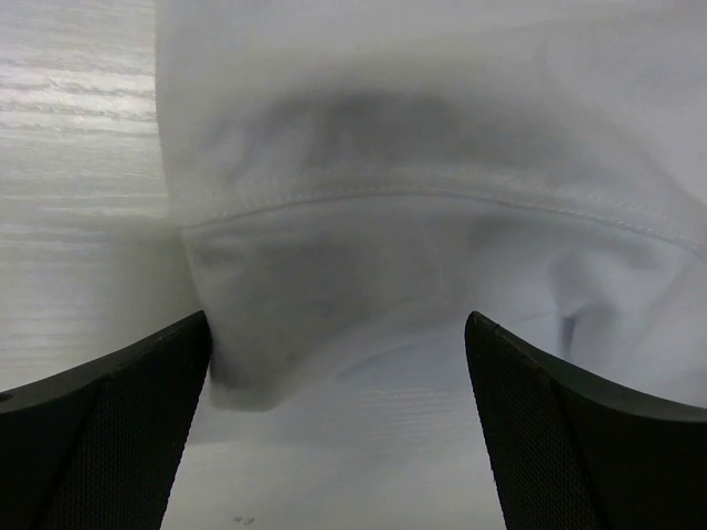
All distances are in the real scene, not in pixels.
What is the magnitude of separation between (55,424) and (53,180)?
86 mm

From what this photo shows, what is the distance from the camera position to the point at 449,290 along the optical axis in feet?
0.566

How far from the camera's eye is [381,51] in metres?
0.136

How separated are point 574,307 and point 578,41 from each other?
10.8cm

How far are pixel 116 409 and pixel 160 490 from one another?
3.4 centimetres

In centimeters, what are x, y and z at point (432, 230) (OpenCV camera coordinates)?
(2.9, -1.4, 16.1)

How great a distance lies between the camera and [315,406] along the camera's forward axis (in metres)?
0.174

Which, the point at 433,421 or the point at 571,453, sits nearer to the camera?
the point at 571,453

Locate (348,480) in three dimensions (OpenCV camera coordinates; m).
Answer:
(-0.002, 0.093, 0.190)

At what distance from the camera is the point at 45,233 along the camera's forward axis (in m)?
0.130

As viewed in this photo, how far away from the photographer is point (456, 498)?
21.3cm

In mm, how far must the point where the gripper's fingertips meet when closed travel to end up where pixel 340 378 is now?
36

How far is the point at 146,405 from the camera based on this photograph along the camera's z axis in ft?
0.329

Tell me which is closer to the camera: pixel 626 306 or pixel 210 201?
pixel 210 201

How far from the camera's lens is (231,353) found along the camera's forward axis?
6.05 inches

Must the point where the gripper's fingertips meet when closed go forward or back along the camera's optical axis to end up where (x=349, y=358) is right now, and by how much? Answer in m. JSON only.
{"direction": "forward", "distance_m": 0.021}

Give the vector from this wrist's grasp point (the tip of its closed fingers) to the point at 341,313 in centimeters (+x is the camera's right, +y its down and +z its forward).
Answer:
(0.2, 0.0, 1.3)

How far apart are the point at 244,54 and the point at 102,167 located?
5.4cm

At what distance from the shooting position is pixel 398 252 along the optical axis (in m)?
0.160

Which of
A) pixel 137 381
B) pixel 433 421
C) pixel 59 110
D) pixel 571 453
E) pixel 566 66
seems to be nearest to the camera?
pixel 571 453

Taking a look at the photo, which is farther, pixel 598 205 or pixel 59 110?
pixel 598 205

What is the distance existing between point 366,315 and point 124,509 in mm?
98

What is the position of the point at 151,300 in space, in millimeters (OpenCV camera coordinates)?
(-67, 11, 144)

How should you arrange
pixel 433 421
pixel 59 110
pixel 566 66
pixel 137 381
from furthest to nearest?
pixel 433 421, pixel 566 66, pixel 59 110, pixel 137 381

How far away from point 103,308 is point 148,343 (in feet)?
0.147

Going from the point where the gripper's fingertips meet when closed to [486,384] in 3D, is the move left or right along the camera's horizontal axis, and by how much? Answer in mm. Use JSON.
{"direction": "right", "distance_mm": 43}

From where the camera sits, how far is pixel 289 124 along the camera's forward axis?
0.440ft
